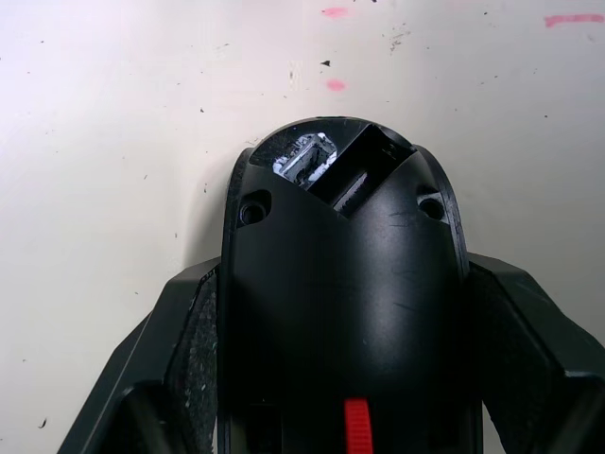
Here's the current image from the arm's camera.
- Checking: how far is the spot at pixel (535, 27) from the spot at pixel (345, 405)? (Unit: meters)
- Around 0.147 metres.
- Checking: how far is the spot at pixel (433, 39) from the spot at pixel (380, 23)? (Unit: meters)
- Around 0.021 metres.
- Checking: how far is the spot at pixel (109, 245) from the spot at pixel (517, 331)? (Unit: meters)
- Around 0.110 metres.
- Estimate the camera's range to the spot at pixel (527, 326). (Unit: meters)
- That's 0.061 metres.
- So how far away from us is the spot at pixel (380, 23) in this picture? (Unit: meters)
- Close to 0.139 metres.
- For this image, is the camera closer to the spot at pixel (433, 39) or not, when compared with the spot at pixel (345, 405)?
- no
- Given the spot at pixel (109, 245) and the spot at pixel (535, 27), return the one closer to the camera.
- The spot at pixel (109, 245), I think.
